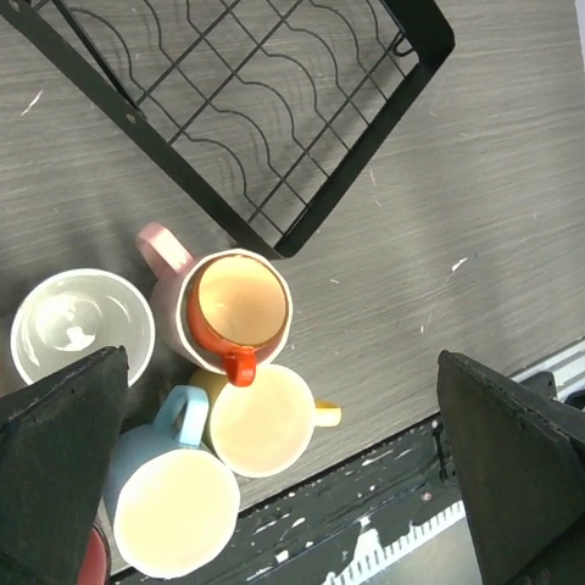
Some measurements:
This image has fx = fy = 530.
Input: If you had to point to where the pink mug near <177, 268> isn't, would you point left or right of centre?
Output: Right
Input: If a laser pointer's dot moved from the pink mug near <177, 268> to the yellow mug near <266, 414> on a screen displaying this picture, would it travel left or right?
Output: Right
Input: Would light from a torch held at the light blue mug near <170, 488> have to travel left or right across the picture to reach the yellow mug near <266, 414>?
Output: Right
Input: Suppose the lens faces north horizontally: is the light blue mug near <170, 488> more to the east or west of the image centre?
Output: West
